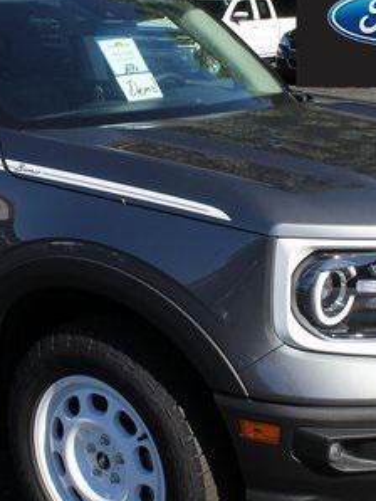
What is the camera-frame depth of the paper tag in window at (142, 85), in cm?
356.6
